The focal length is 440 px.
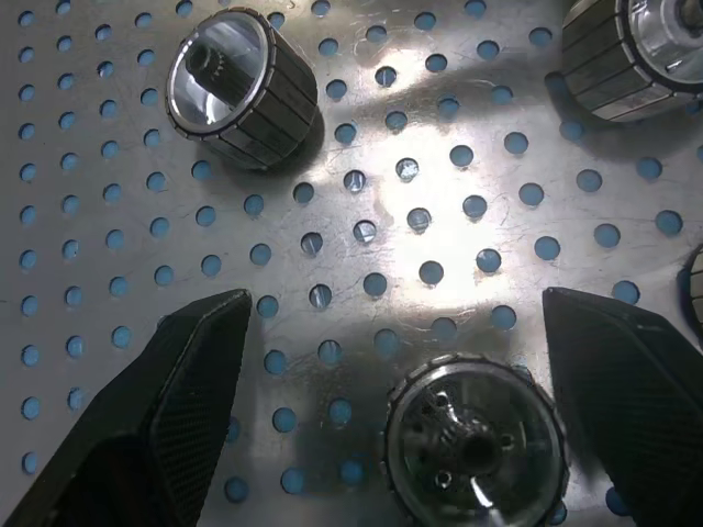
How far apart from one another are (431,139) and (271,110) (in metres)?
0.042

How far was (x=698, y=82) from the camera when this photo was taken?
91 millimetres

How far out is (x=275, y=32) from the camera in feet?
0.322

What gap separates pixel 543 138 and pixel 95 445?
0.371 ft

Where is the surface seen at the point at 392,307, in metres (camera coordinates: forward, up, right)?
(0.106, -0.010, 0.010)

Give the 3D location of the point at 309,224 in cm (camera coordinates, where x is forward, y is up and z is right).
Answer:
(11.4, 1.1, -1.1)

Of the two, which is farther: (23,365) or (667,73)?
(23,365)

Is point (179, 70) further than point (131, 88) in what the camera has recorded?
No

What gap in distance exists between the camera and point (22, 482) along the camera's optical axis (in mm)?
113

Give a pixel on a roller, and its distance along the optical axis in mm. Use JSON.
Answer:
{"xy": [475, 440], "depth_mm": 86}

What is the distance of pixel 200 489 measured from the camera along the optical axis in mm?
73

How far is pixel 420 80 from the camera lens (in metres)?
0.117

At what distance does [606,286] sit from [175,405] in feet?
0.314

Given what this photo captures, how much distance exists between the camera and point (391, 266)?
0.109 metres

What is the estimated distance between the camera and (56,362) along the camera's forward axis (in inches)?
4.67

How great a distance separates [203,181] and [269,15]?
0.056m

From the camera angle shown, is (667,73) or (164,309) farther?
(164,309)

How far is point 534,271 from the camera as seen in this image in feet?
0.338
